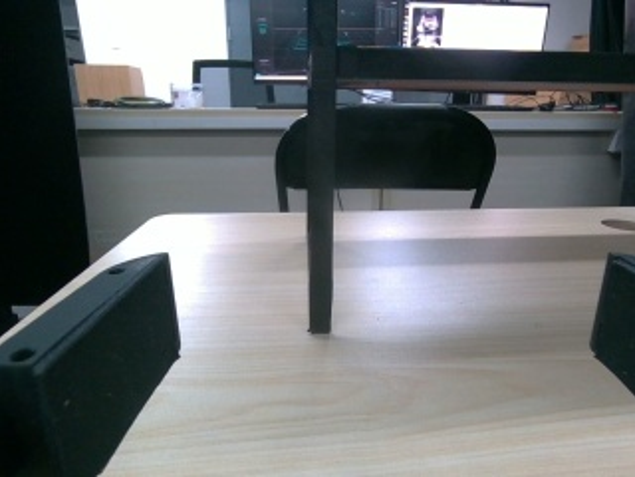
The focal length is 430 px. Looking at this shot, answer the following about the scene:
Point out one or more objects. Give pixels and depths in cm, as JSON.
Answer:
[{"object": "rack leg", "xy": [320, 199], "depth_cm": 23.5}]

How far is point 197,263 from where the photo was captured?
394mm

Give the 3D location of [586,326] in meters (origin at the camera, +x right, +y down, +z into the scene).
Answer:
(0.178, 0.058, 0.275)

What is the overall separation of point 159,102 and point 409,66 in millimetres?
1550

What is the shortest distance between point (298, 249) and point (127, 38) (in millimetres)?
3971

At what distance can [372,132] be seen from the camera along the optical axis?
80.3 centimetres

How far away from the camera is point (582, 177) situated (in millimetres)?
1597

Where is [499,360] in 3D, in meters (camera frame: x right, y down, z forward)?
(0.104, 0.070, 0.242)

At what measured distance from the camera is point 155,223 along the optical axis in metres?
0.514

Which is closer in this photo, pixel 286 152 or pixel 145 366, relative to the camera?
pixel 145 366

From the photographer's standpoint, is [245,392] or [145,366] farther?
[245,392]

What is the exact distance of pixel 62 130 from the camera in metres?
1.159

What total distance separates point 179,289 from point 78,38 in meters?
4.326

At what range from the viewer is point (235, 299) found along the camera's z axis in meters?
0.324

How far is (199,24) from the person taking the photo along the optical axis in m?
3.448

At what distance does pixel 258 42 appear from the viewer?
1.764 metres

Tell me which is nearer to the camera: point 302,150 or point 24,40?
point 302,150

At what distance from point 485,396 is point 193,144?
1.446 metres
